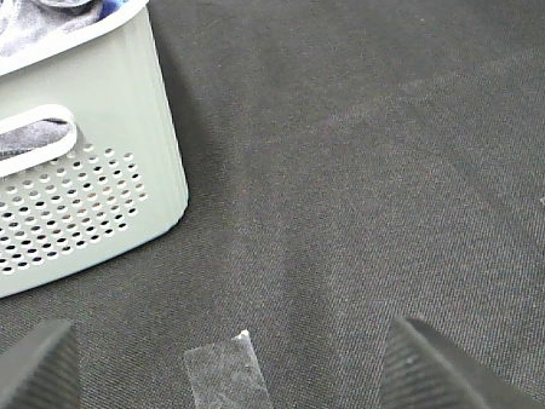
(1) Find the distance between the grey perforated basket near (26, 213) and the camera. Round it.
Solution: That's 14 inches.
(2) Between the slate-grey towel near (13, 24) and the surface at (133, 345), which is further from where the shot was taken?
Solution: I think the slate-grey towel near (13, 24).
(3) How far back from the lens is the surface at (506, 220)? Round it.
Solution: About 17 inches.
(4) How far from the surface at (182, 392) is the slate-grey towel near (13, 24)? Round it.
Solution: Looks like 13 inches.
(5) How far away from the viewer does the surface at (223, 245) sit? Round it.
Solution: It's about 18 inches away.
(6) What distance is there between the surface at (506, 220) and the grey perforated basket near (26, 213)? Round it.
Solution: 13 inches or so.
